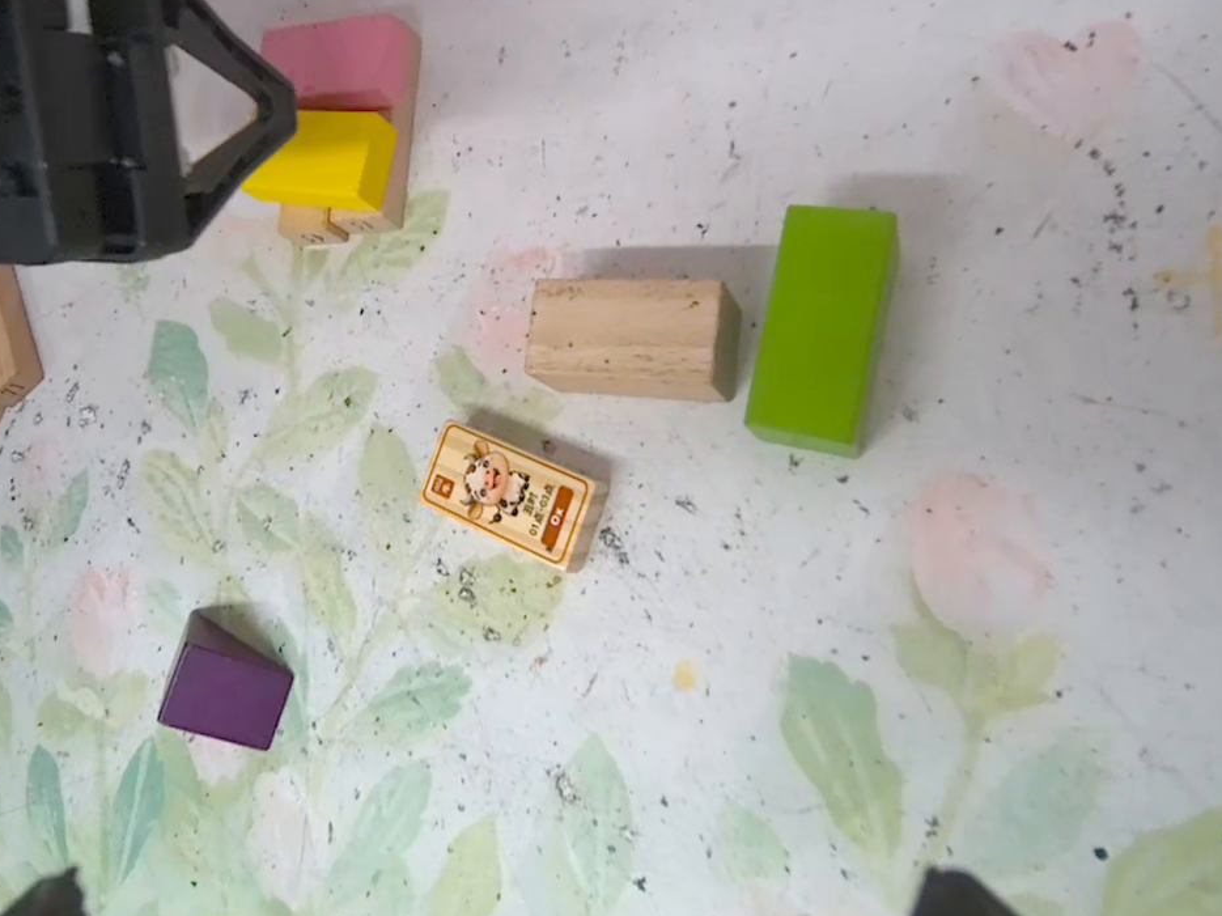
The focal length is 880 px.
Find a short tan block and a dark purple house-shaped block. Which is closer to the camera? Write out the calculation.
Short tan block: at (633, 336), depth ≈ 26.2 cm
Dark purple house-shaped block: at (224, 691), depth ≈ 32.2 cm
Comparison: 26.2 < 32.2
Closer to the camera: short tan block
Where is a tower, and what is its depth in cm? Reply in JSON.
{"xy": [329, 145], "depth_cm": 32.5}
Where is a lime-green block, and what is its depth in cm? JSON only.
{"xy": [820, 330], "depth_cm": 23.9}
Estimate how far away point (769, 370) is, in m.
0.244
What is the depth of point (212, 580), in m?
0.355
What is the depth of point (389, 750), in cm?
30.9
